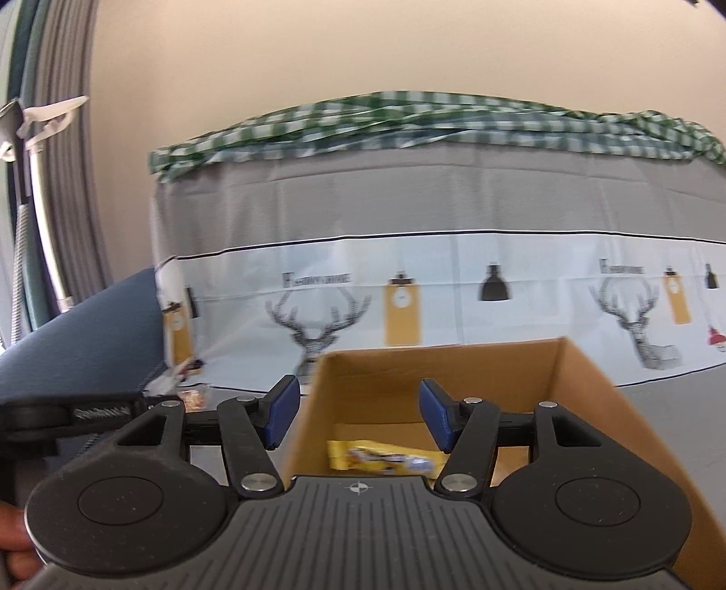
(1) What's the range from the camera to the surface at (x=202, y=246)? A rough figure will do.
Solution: 63 cm
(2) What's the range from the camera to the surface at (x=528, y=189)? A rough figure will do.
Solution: 57 cm
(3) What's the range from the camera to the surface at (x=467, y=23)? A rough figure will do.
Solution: 60 cm
